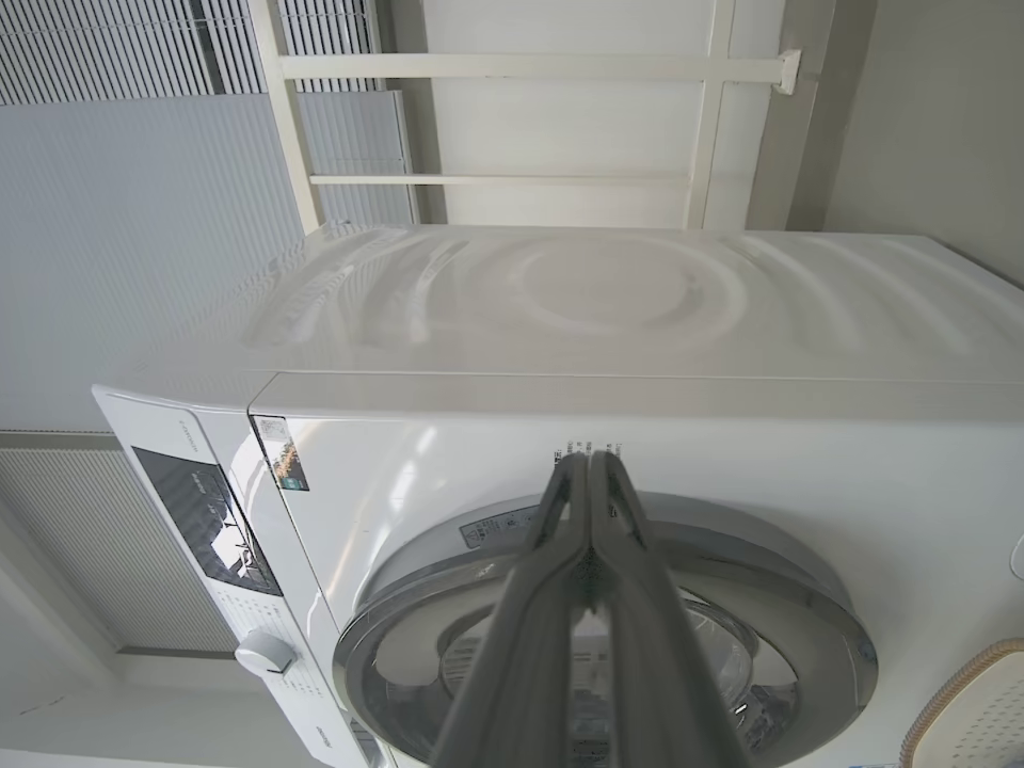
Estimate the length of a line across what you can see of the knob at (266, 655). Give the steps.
Real size ≈ 4.7 cm
Endpoints: (243, 640), (287, 669)
Apparent size = √((287 − 243)² + (669 − 640)²) = 53 px
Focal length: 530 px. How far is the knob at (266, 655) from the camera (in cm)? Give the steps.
Depth = focal length × real size ÷ apparent size = 530 × 4.7 ÷ 53 = 47.0 cm
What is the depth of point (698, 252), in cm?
52.7
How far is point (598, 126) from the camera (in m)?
0.996
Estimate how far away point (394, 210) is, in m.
1.084
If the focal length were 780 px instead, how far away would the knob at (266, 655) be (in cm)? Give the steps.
Depth = focal length × real size ÷ apparent size = 780 × 4.7 ÷ 53 = 69.2 cm
